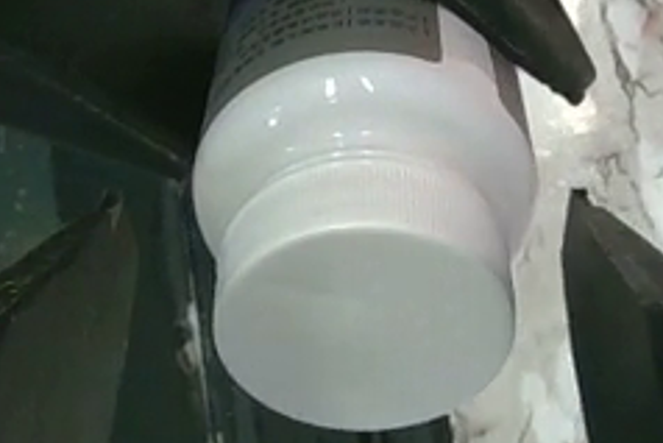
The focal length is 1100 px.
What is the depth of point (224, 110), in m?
0.153
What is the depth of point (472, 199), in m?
0.139
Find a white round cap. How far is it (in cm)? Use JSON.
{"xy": [363, 271], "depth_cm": 13.2}
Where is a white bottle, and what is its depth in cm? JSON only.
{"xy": [363, 174], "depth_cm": 13.5}
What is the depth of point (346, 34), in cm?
15.2
